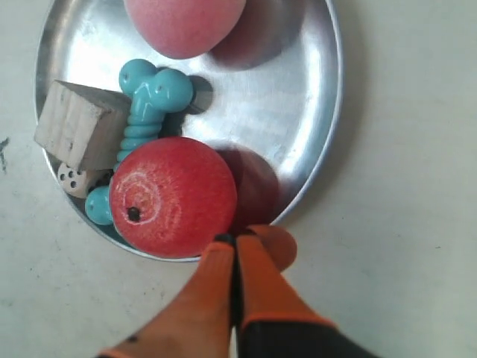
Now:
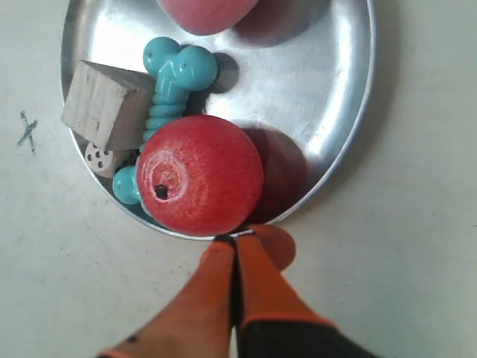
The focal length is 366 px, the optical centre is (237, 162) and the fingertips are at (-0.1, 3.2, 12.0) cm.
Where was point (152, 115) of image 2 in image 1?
[127, 135]
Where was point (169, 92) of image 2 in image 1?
[144, 114]
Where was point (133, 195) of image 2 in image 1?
[106, 216]
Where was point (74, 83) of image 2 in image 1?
[48, 102]
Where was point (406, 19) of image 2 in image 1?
[371, 49]
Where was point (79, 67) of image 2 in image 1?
[53, 87]
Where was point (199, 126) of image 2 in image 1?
[173, 148]
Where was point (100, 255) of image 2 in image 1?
[71, 276]
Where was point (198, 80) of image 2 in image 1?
[174, 103]
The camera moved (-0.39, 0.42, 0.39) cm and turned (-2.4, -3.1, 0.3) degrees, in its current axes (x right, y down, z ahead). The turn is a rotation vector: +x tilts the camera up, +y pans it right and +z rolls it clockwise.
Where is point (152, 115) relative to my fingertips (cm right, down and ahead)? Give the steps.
Same point in image 1: (127, 135)
Lens distortion: small
Without the rotation = (127, 135) rotated by (2.4, 3.1, -0.3) degrees = (148, 121)
Disparity in y = 121 − 115 = 6 px, too small to triangulate
Depth ≈ 27.2 cm
Right of the camera = (x − centre x) × depth / focal length = (152 − 237) × 27.2 / 366 = -6.3 cm
Down from the camera = (y − centre y) × depth / focal length = (115 − 162) × 27.2 / 366 = -3.5 cm
Offset = (right, down, depth) − fingertips = (-6.3, -3.5, 27.2) − (-0.1, 3.2, 12.0) = (-6.2, -6.7, 15.2) cm
Is that point where the fingertips would close? no
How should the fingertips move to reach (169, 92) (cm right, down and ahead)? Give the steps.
Same point in image 1: (144, 114)
Lens distortion: small
Without the rotation = (144, 114) rotated by (2.4, 3.1, -0.3) degrees = (164, 99)
Disparity in y = 99 − 92 = 7 px, too small to triangulate
Depth ≈ 26.4 cm
Right of the camera = (x − centre x) × depth / focal length = (169 − 237) × 26.4 / 366 = -4.9 cm
Down from the camera = (y − centre y) × depth / focal length = (92 − 162) × 26.4 / 366 = -5.0 cm
Offset = (right, down, depth) − fingertips = (-4.9, -5.0, 26.4) − (-0.1, 3.2, 12.0) = (-4.8, -8.2, 14.4) cm
Is that point where the fingertips would close? no
